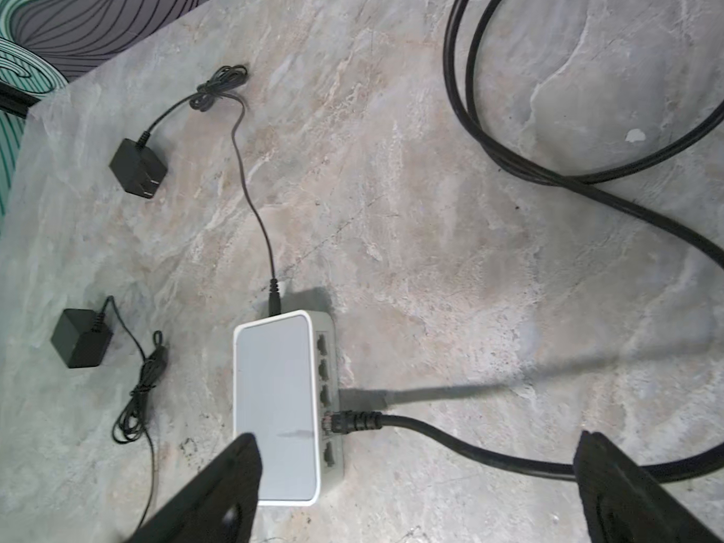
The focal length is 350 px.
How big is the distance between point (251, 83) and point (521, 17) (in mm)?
243

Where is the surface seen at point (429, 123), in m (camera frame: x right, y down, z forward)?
(0.047, -0.094, 0.229)

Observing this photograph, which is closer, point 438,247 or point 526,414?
point 526,414

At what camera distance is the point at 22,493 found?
17.24 inches

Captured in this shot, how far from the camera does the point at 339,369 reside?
0.798 feet

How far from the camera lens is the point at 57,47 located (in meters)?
0.548

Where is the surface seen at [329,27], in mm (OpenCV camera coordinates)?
(-26, -193, 296)

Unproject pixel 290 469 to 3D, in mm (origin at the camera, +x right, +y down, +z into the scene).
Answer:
(-40, 109, 228)

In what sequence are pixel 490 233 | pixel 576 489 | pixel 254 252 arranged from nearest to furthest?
pixel 576 489
pixel 490 233
pixel 254 252

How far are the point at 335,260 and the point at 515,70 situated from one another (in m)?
0.165

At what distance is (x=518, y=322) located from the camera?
18.2cm

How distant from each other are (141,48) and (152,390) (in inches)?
15.24

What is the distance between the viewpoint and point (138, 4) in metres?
0.462

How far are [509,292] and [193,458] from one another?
15.5 cm

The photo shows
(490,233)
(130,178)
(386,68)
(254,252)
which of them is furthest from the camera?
(130,178)

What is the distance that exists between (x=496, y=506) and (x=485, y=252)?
122 mm

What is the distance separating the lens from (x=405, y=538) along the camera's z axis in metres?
0.202

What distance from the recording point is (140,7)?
1.521ft

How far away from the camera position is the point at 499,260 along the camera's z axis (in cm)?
19.2

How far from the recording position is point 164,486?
84 mm

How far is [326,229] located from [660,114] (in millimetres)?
212

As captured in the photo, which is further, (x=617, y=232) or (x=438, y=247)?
(x=438, y=247)

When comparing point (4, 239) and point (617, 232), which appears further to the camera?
point (4, 239)
